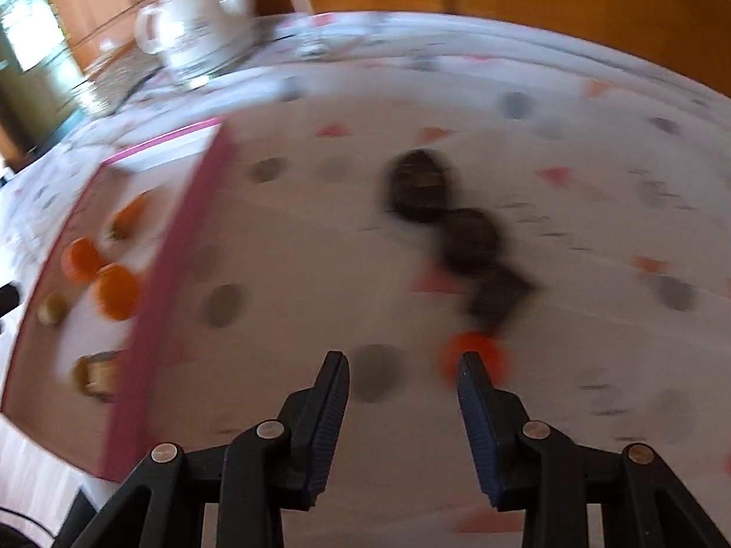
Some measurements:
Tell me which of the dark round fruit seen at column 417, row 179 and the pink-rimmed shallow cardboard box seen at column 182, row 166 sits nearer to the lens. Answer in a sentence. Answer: Of the two, the dark round fruit seen at column 417, row 179 and the pink-rimmed shallow cardboard box seen at column 182, row 166, the one nearest the camera is the dark round fruit.
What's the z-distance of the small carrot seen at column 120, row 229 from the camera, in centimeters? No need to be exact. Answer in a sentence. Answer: Relative to the camera, the small carrot seen at column 120, row 229 sits at a depth of 24 cm.
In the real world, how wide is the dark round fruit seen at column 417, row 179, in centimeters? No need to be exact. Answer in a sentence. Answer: The width of the dark round fruit seen at column 417, row 179 is 4 cm.
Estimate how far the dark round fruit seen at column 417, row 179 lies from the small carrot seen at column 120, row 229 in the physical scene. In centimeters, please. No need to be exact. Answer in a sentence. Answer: As the crow flies, the small carrot seen at column 120, row 229 to the dark round fruit seen at column 417, row 179 is 25 cm.
